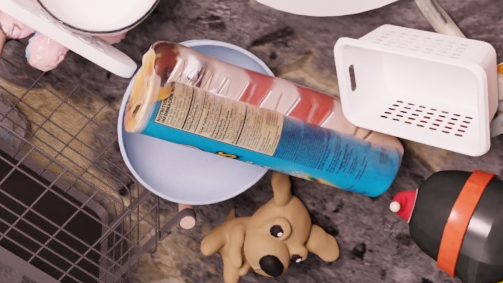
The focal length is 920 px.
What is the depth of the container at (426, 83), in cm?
71.6
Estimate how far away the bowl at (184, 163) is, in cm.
82.9
